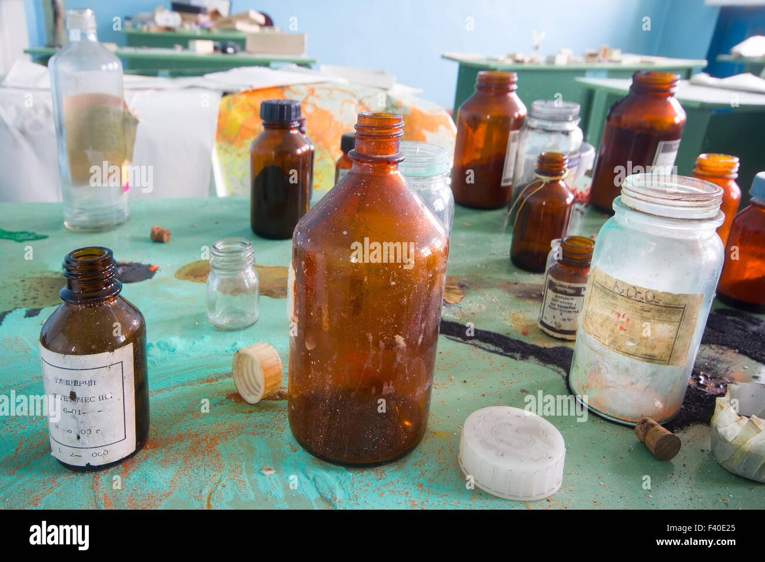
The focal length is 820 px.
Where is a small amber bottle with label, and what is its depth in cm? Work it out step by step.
Position in the image: (95, 366)
Opposite edges: (90, 247), (98, 468)
Span in the image = sqrt((98 - 90)^2 + (468 - 247)^2) = 221 px
True span: about 10.3 cm
Depth = focal length * true span / span in the image = 820 * 10.3 / 221 = 38.2 cm
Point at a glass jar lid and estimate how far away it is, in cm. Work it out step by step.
Position in the image: (672, 196)
Opposite edges: (621, 190), (721, 202)
Span in the image = sqrt((721 - 621)^2 + (202 - 190)^2) = 101 px
True span: about 5.2 cm
Depth = focal length * true span / span in the image = 820 * 5.2 / 101 = 42.2 cm
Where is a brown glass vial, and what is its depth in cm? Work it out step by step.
Position in the image: (364, 307)
Opposite edges: (352, 463), (379, 114)
Span in the image = sqrt((379 - 352)^2 + (463 - 114)^2) = 350 px
True span: about 16.6 cm
Depth = focal length * true span / span in the image = 820 * 16.6 / 350 = 38.9 cm
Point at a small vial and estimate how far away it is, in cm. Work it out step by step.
Position in the image: (232, 285)
Opposite edges: (232, 238), (232, 328)
Span in the image = 328 - 238 = 90 px
True span: about 6.0 cm
Depth = focal length * true span / span in the image = 820 * 6.0 / 90 = 54.7 cm
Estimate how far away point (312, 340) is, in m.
0.393
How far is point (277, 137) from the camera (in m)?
0.669
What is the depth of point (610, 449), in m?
0.431
